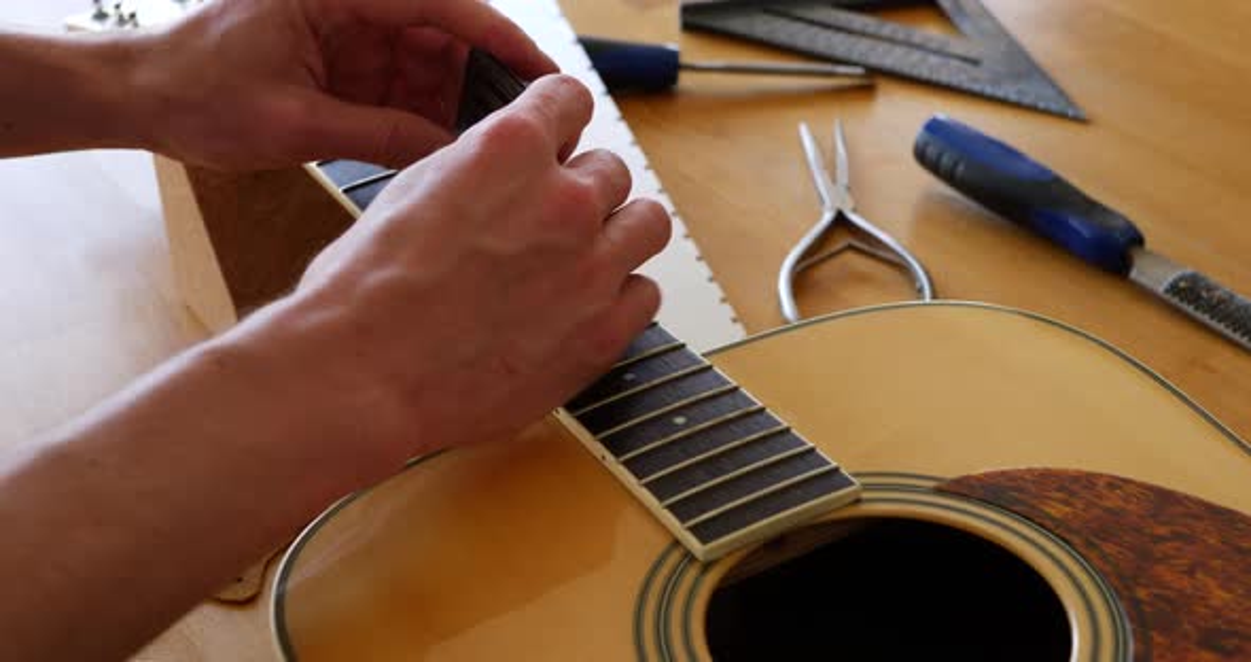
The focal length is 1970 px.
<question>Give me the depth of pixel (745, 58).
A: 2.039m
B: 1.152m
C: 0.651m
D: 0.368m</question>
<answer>B</answer>
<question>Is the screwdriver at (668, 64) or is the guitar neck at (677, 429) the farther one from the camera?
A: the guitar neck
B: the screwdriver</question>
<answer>B</answer>
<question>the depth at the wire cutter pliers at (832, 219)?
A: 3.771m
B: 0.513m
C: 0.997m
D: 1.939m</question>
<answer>C</answer>
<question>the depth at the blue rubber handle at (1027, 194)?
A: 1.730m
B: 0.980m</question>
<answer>B</answer>
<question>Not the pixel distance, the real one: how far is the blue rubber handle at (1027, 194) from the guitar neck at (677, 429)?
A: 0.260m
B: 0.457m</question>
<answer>A</answer>
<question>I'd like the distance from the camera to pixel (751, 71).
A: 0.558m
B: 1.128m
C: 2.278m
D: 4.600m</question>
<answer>B</answer>
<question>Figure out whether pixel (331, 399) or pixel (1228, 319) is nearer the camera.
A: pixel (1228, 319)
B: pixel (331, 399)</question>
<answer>B</answer>
